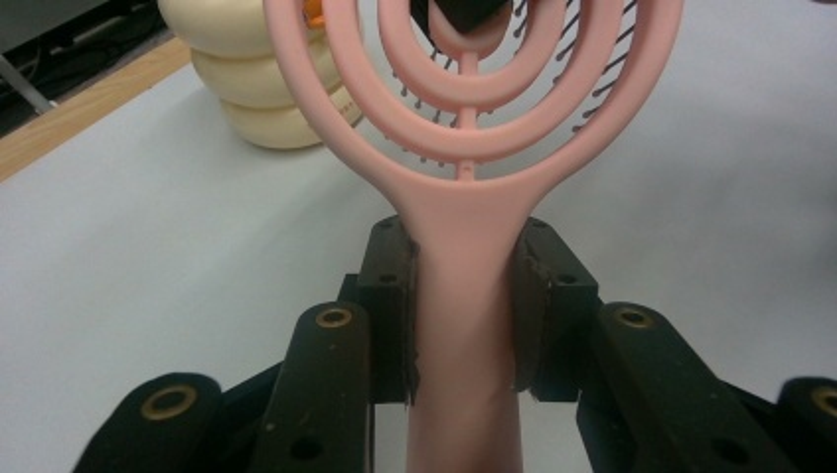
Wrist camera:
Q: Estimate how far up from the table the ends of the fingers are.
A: 0.088 metres
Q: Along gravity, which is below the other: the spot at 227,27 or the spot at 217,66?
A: the spot at 217,66
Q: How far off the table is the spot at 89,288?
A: 0.000 metres
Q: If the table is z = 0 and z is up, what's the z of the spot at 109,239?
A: 0.000 metres
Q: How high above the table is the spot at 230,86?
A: 0.052 metres
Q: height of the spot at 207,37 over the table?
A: 0.082 metres
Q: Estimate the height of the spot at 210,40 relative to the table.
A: 0.080 metres
